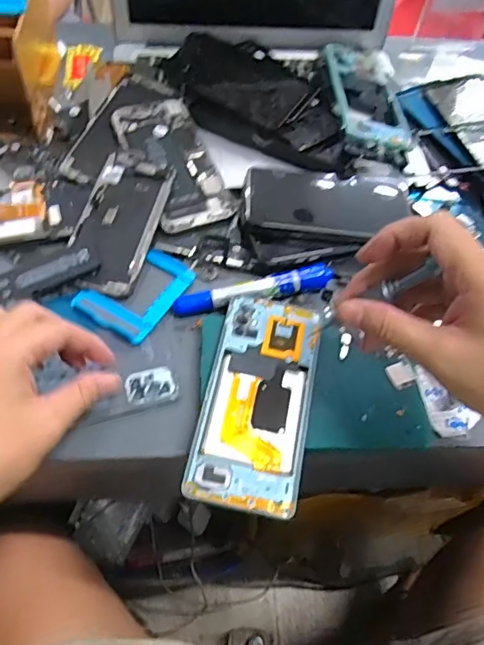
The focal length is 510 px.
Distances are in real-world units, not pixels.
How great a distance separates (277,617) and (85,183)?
2.798 ft

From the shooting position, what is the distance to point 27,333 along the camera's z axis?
0.32 m

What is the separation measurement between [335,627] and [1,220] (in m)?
0.91

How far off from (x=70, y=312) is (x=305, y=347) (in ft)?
0.63

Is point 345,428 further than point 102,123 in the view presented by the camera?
No

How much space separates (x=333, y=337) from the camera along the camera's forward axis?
0.41 m

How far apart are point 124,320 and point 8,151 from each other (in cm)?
23.2

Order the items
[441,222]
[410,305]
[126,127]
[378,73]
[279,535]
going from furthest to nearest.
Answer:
1. [279,535]
2. [378,73]
3. [126,127]
4. [410,305]
5. [441,222]

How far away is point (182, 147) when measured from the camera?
50.0cm

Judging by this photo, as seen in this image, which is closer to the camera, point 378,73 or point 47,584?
point 47,584

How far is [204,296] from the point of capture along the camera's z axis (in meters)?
0.42

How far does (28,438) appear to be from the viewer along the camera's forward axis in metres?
0.30

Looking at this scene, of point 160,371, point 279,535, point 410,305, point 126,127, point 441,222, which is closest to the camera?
point 441,222

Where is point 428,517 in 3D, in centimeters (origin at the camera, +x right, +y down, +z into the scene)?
(35.5, 37.2, 98.1)

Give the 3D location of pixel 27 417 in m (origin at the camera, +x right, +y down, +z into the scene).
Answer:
(-0.124, 0.055, 0.298)

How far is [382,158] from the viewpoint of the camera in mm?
529

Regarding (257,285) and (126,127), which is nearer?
(257,285)

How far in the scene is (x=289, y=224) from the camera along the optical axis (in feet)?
1.52

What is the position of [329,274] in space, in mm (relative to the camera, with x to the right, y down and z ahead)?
(76, -42, 443)

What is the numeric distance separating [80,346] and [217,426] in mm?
108

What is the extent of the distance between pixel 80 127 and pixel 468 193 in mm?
392

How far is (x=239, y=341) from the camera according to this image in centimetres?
39.0

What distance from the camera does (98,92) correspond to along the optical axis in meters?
0.53
